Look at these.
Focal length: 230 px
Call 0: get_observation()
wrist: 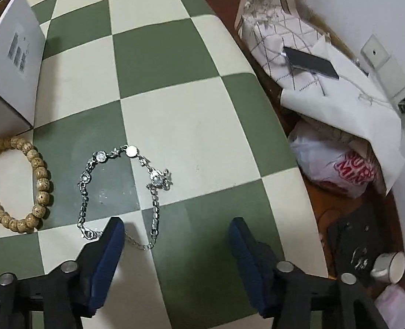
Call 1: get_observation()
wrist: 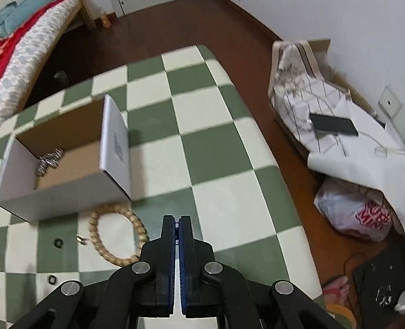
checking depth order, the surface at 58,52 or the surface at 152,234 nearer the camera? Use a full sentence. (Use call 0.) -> In the comparison between the surface at 58,52 and the surface at 152,234, the closer to the camera is the surface at 152,234.
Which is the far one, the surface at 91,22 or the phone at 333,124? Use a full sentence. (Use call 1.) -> Of the surface at 91,22 and the phone at 333,124, the more distant from the viewpoint is the surface at 91,22.
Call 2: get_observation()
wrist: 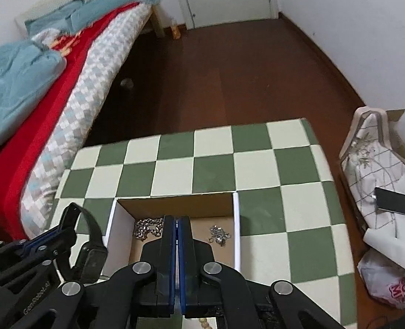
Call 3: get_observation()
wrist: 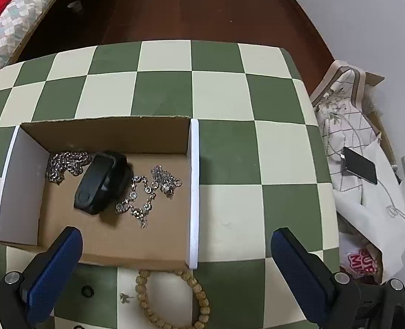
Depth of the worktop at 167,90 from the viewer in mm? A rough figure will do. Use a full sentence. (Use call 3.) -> The camera sees the worktop at 167,90 at a depth of 277mm.
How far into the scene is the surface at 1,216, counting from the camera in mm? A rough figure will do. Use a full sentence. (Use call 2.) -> The surface at 1,216 appears at a camera distance of 390mm.
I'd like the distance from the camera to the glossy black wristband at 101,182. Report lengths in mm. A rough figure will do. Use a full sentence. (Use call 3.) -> The camera is separated from the glossy black wristband at 101,182 by 179mm.
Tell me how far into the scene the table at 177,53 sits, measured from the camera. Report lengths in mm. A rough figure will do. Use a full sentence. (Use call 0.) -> The z-distance from the camera to the table at 177,53 is 166mm.
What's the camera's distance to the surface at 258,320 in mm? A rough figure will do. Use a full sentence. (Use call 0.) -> The distance from the camera to the surface at 258,320 comes out to 110mm.
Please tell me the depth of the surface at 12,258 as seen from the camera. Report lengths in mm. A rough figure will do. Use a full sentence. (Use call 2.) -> The surface at 12,258 sits 133mm from the camera.
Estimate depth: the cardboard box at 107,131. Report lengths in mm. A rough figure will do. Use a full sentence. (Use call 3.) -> The photo places the cardboard box at 107,131 at a depth of 196mm.
